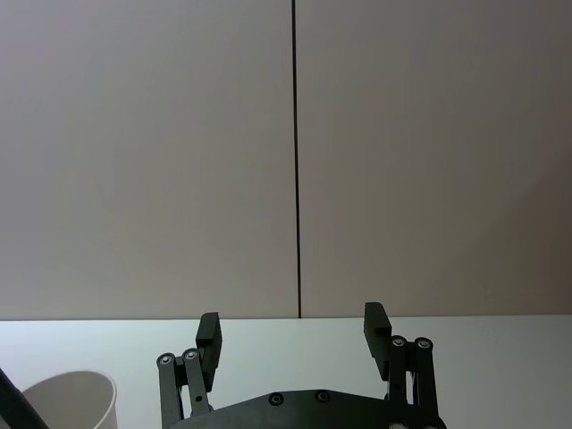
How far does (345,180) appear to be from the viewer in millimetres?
481

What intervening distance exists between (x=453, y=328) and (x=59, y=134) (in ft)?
2.039

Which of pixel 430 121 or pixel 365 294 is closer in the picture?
pixel 430 121

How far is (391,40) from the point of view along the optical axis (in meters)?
0.422

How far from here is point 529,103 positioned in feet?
1.433

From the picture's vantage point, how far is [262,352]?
48.3 cm

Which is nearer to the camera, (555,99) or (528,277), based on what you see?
(555,99)

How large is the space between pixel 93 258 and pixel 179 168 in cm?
20.5

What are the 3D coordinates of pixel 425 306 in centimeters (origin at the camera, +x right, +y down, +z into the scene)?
(21.8, 14.0, 53.9)

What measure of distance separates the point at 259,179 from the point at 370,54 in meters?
0.210

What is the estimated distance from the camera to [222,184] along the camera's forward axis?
49.0cm

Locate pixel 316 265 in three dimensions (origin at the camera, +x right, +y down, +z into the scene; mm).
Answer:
(49, 76, 524)

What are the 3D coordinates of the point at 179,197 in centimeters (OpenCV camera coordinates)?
(-14.8, -2.4, 49.9)

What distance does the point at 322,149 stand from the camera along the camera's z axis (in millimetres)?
468

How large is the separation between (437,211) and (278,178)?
0.742ft

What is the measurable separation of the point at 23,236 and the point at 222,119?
36.0cm

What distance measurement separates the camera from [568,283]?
20.34 inches

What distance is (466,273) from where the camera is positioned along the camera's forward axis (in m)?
0.518

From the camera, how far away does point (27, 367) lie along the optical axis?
479mm
